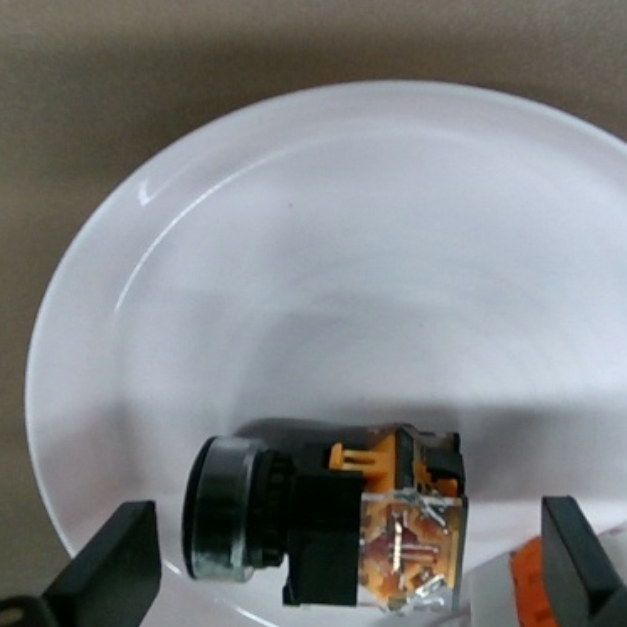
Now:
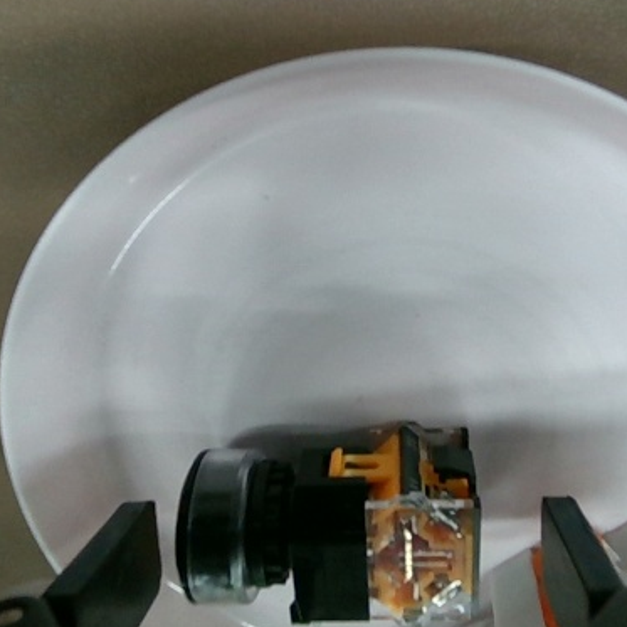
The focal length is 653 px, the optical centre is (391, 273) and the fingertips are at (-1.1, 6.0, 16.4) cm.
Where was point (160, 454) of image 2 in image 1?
[171, 438]
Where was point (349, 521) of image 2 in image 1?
[345, 511]
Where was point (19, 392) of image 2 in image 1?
[44, 375]
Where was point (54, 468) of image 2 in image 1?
[72, 448]
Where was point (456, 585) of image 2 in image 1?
[439, 579]
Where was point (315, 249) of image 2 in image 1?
[329, 257]
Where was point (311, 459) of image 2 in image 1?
[312, 452]
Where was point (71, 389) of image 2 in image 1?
[92, 374]
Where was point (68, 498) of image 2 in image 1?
[83, 478]
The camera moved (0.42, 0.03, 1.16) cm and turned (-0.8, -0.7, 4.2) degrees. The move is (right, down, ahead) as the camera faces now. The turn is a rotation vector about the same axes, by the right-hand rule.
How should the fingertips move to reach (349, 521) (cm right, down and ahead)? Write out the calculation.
In image 1: (345, 511)
Lens distortion: small
With the camera's turn undone = (345, 511) rotated by (0.8, 0.7, -4.2) degrees = (370, 503)
Disparity in x = 370 − 349 = 21 px
Pixels from centre = 370 − 391 = -21 px
Depth = (focal length × move right − pixels from centre × move ahead) ÷ disparity = (653 × 0.42 − (-21) × 1.16) ÷ 21 = (274.26 − (-24.36)) ÷ 21 = 298.62 ÷ 21 = 14.2 cm
Right of the camera = (x − centre x) × depth ÷ focal length = (349 − 391) × 14.2 ÷ 653 = -0.9 cm
Down from the camera = (y − centre y) × depth ÷ focal length = (521 − 273) × 14.2 ÷ 653 = 5.4 cm
Offset = (right, down, depth) − fingertips = (-0.9, 5.4, 14.2) − (-1.1, 6.0, 16.4) = (0.2, -0.6, -2.2) cm
Between the fingers? yes
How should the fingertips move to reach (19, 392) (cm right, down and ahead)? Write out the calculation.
In image 1: (44, 375)
Lens distortion: small
With the camera's turn undone = (44, 375) rotated by (0.8, 0.7, -4.2) degrees = (63, 390)
Disparity in x = 63 − 19 = 44 px
Pixels from centre = 63 − 391 = -328 px
Depth = (focal length × move right − pixels from centre × move ahead) ÷ disparity = (653 × 0.42 − (-328) × 1.16) ÷ 44 = (274.26 − (-380.48)) ÷ 44 = 654.74 ÷ 44 = 14.9 cm
Right of the camera = (x − centre x) × depth ÷ focal length = (19 − 391) × 14.9 ÷ 653 = -8.5 cm
Down from the camera = (y − centre y) × depth ÷ focal length = (392 − 273) × 14.9 ÷ 653 = 2.7 cm
Offset = (right, down, depth) − fingertips = (-8.5, 2.7, 14.9) − (-1.1, 6.0, 16.4) = (-7.4, -3.3, -1.5) cm
Between the fingers? no
